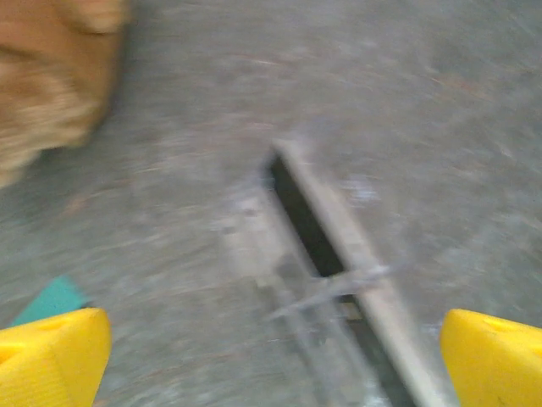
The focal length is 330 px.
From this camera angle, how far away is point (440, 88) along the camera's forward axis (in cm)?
30.6

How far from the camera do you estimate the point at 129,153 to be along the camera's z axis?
306 millimetres

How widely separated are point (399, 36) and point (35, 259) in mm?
394

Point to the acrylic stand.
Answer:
(322, 237)

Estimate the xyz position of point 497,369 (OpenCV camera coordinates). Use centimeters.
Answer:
(4.9, 3.7, 7.1)

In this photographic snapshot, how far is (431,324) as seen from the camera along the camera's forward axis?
266 mm

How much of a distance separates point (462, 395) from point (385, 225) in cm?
20.7

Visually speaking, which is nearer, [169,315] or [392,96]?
[169,315]

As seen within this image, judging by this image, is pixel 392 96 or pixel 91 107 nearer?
pixel 91 107

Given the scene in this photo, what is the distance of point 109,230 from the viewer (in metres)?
0.293

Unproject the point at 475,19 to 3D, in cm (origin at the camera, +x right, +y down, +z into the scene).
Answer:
(19.5, -17.6, 31.8)

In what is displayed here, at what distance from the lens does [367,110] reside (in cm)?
30.4

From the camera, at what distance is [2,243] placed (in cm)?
29.4

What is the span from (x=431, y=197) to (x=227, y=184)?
17.9 cm

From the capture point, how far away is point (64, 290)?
284 mm

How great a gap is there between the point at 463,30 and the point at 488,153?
12.5cm

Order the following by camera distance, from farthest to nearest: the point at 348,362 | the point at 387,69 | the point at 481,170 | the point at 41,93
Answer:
the point at 387,69 > the point at 481,170 > the point at 348,362 > the point at 41,93

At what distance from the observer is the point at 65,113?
24.8 cm
